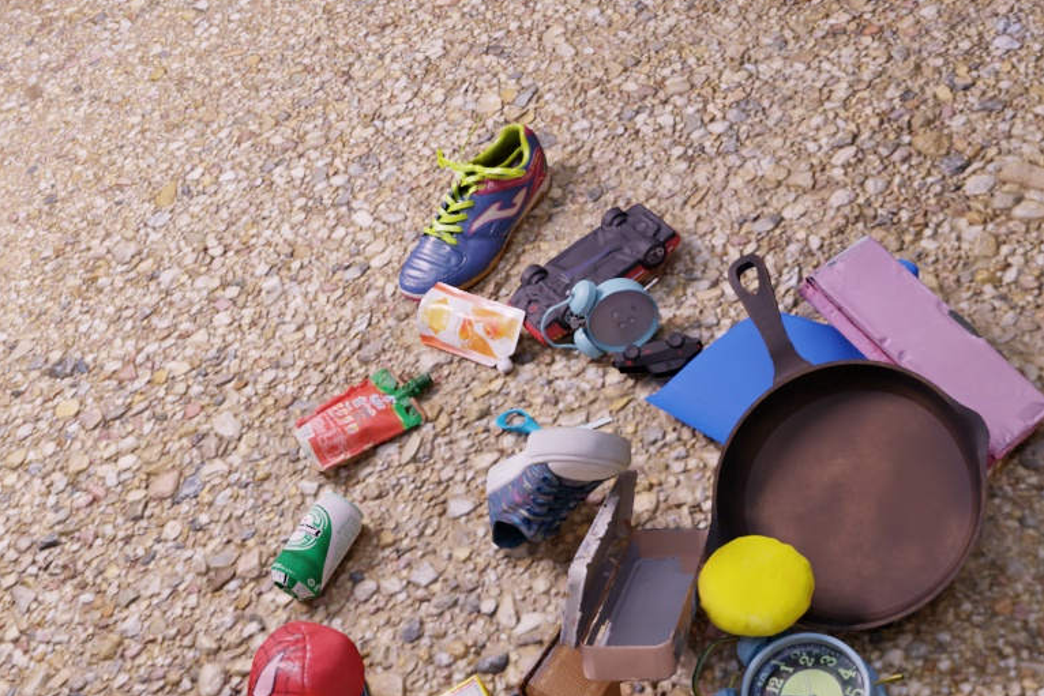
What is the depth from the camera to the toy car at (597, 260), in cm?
131.5
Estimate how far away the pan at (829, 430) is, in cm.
107.0
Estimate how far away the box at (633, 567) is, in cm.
102.0
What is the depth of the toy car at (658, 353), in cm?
123.6
